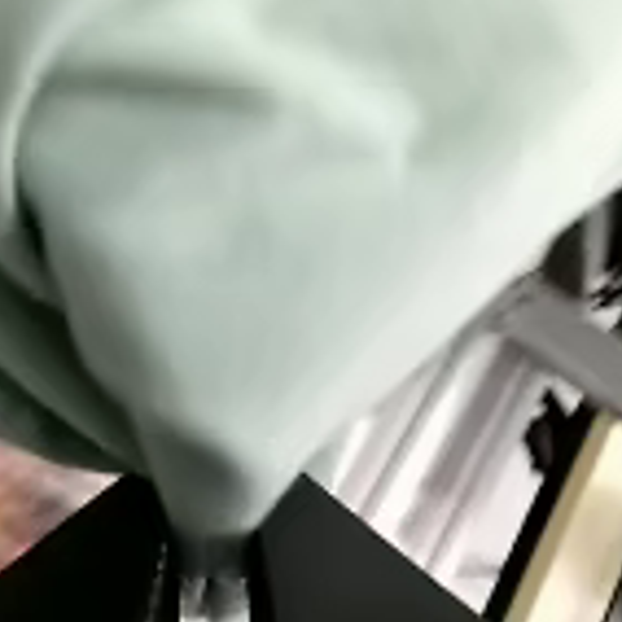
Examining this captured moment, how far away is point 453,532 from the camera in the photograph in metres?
0.612

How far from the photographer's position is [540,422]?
704mm

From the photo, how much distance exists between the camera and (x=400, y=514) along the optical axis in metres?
0.506

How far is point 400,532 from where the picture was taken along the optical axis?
1.771ft

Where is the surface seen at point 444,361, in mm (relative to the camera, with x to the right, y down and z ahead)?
(66, 25, 534)

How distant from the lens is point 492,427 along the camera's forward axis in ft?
2.090

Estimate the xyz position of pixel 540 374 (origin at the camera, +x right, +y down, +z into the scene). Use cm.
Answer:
(14.1, 3.9, 66.7)

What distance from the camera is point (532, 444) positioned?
2.331ft

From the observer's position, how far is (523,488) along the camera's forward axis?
0.714m

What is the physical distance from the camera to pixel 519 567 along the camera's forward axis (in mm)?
747

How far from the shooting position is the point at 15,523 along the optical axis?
0.275 metres

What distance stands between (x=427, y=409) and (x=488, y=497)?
13.3 centimetres

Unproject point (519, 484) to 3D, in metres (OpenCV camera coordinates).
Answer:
(0.134, 0.112, 0.697)
